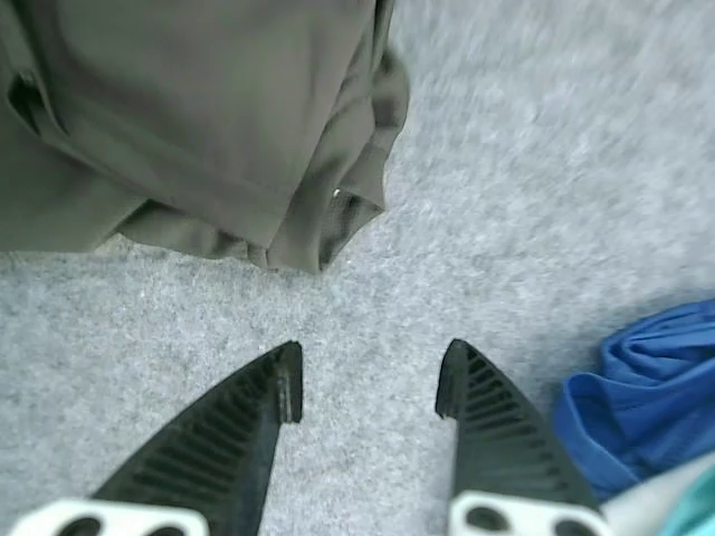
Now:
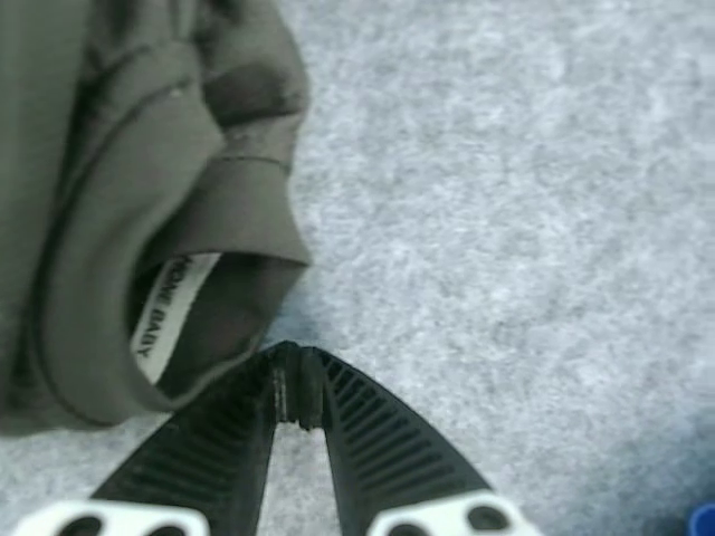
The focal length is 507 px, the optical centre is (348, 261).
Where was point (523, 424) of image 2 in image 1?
[481, 316]
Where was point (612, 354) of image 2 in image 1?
[537, 282]
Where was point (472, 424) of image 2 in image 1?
[453, 312]
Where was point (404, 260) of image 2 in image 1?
[430, 211]
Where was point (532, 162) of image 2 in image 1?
[510, 165]
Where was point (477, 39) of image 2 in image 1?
[490, 92]
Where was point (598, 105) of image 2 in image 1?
[551, 138]
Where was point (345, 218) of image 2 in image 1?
[401, 181]
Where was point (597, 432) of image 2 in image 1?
[522, 327]
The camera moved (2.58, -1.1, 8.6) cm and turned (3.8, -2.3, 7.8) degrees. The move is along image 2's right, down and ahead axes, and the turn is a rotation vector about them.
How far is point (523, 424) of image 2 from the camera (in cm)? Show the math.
Match in image 1: (481, 316)
Lens distortion: small
Corrected for the turn = (481, 316) rotated by (-3.8, 2.3, -7.8) degrees = (513, 331)
Shift in y = 331 − 424 = -93 px
Pixels from centre = 331 − 261 = 70 px
Depth = (focal length × move down − pixels from centre × move ahead) / shift = (507 × (-1.1) − 70 × 8.6) / (-93) = (-557.7 − 602) / (-93) = -1159.7 / (-93) = 12.5 cm
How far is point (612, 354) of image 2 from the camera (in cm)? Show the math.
Match in image 1: (537, 282)
Lens distortion: small
Corrected for the turn = (537, 282) rotated by (-3.8, 2.3, -7.8) degrees = (565, 289)
Shift in y = 289 − 354 = -65 px
Pixels from centre = 289 − 261 = 28 px
Depth = (focal length × move down − pixels from centre × move ahead) / shift = (507 × (-1.1) − 28 × 8.6) / (-65) = (-557.7 − 240.8) / (-65) = -798.5 / (-65) = 12.3 cm
